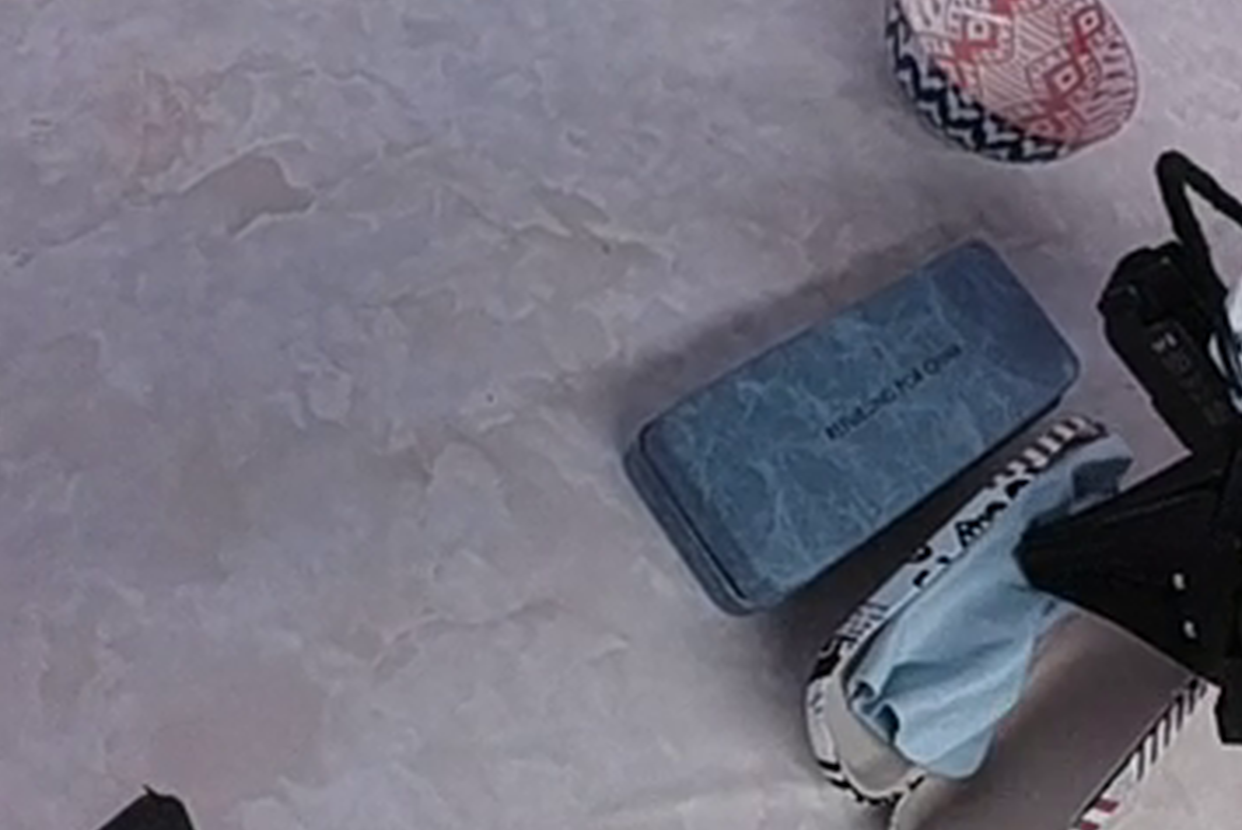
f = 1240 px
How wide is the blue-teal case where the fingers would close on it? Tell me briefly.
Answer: The true width of the blue-teal case is 6.5 centimetres.
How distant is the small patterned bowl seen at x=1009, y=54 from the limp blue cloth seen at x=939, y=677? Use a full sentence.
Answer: The straight-line distance between the limp blue cloth seen at x=939, y=677 and the small patterned bowl seen at x=1009, y=54 is 29.7 centimetres.
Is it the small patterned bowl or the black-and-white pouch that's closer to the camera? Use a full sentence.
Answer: Of the small patterned bowl and the black-and-white pouch, the one in front from the camera's view is the black-and-white pouch.
